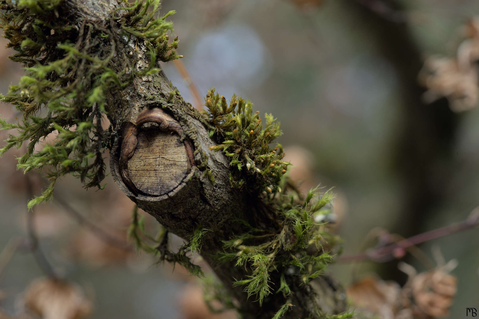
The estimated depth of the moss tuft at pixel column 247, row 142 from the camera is 132 mm.
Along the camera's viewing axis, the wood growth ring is 118 mm out.
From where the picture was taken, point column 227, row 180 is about 128 mm away.
